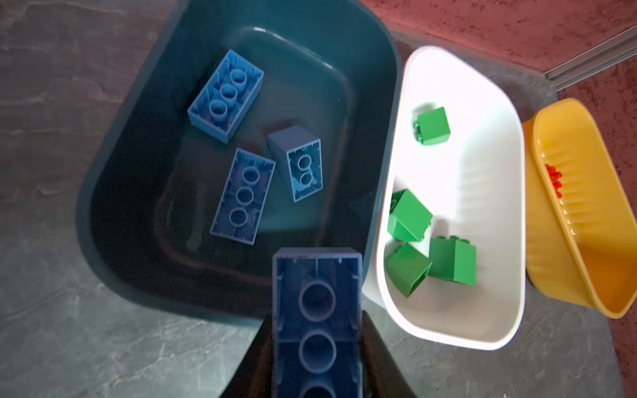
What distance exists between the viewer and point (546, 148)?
0.35 meters

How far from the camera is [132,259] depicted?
0.416 feet

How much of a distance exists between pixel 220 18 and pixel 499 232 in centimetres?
32.6

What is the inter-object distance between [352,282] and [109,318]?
0.18m

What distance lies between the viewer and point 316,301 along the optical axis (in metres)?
0.08

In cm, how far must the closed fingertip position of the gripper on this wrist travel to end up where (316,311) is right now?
2.0

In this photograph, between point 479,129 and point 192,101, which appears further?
point 479,129

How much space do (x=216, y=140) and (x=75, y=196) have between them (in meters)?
0.10

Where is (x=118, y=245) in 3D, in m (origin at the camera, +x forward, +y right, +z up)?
(0.122, -0.108, -0.025)

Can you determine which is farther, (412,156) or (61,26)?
(412,156)

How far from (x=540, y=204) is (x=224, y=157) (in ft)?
1.16

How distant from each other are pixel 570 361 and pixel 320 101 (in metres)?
0.48

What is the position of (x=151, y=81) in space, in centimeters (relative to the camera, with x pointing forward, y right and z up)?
(12.8, -9.4, 6.2)

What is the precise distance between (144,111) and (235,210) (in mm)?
78

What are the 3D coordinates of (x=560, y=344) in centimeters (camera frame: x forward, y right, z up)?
(31.5, 34.5, -19.4)

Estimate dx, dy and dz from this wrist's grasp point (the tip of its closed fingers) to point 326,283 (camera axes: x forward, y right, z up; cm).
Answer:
(-1.6, 0.4, 2.3)

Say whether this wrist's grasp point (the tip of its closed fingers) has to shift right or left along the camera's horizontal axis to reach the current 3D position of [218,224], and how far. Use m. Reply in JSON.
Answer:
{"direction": "left", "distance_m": 0.071}

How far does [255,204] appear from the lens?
0.17m

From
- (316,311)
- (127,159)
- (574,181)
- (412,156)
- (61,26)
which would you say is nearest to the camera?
(316,311)

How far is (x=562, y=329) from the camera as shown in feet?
1.06

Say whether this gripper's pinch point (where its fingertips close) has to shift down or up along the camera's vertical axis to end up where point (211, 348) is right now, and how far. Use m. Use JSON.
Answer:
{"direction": "down", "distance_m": 0.057}

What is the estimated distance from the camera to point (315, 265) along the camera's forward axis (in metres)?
0.08

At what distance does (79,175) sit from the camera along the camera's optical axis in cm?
16.0

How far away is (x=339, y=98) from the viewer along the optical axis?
0.791ft

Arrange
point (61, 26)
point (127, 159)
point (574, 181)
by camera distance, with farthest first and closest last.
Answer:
point (574, 181) > point (61, 26) > point (127, 159)

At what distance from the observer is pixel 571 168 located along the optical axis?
1.117 feet

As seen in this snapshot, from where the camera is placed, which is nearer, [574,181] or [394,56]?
[394,56]
